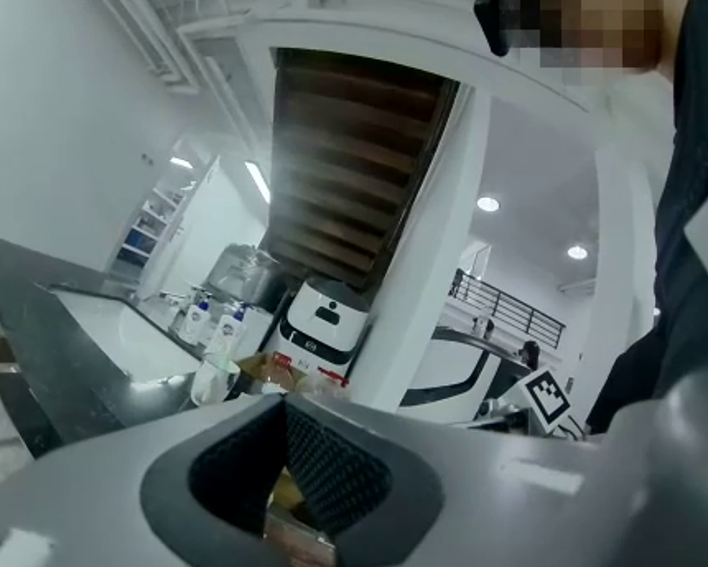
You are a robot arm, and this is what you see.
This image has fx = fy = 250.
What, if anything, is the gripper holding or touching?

No object can be clearly seen held in the gripper.

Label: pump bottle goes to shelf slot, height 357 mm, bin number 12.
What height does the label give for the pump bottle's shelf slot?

The label gives a height of 357 mm.

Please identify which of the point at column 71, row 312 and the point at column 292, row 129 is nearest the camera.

The point at column 71, row 312.

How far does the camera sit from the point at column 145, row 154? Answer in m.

1.82m.

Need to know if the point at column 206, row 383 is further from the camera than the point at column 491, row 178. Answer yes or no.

No.

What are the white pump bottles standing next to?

The sink

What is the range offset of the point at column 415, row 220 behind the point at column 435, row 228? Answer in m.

0.98m.

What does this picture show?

A tilted wide-angle view of a bright white indoor space with a sink counter, pump bottles, a white and black machine, a dark staircase and a person at the right edge.

